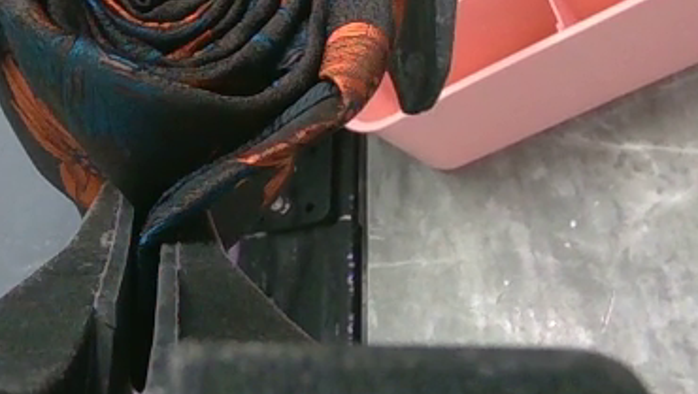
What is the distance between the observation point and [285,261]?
530 mm

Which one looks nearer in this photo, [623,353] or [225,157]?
[225,157]

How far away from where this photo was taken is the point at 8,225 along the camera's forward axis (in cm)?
71.8

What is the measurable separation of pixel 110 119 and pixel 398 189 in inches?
15.80

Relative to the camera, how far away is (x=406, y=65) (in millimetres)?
160

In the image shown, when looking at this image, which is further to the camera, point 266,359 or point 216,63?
point 216,63

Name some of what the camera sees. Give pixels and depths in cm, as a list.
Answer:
- pink tray [619,55]: 40.8 cm
- grey marbled table [695,272]: 40.8 cm

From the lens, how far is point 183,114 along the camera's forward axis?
0.109 metres

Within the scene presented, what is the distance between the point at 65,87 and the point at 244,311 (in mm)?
45

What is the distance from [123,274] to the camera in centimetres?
9.9

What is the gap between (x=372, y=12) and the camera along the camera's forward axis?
11.8cm

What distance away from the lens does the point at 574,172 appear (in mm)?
453

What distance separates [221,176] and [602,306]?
34.3 cm

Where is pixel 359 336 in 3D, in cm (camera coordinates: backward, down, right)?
(-48.9, 7.8, 0.3)

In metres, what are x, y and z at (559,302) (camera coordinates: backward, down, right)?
(-0.436, 0.050, 0.099)

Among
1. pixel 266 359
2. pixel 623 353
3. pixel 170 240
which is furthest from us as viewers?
pixel 623 353

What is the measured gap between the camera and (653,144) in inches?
17.21

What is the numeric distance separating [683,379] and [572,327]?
5.1 cm
